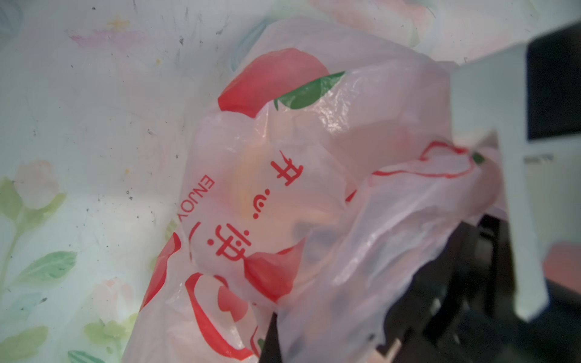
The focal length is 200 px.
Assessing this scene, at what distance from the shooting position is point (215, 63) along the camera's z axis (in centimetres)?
23.3

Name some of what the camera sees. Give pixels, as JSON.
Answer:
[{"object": "bag", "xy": [251, 188]}]

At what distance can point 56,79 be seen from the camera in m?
0.21

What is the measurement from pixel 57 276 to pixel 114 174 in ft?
0.36

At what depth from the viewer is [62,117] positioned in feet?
0.69

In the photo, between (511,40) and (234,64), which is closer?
(234,64)

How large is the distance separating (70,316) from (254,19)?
0.36 meters

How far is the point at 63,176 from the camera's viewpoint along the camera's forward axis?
21.0cm

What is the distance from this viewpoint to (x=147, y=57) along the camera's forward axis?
0.736ft

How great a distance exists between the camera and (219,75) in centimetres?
23.3

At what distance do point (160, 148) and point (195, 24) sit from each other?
0.453ft

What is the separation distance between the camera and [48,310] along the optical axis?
20.4 cm

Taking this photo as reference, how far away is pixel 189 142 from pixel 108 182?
0.300 ft

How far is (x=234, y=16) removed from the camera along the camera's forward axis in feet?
0.78

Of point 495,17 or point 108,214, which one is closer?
point 108,214

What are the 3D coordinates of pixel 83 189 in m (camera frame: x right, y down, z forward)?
(-0.209, -0.009, 0.212)

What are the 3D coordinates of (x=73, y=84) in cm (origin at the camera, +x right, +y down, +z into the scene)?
(-22.1, -11.2, 21.4)

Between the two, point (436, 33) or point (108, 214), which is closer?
point (108, 214)
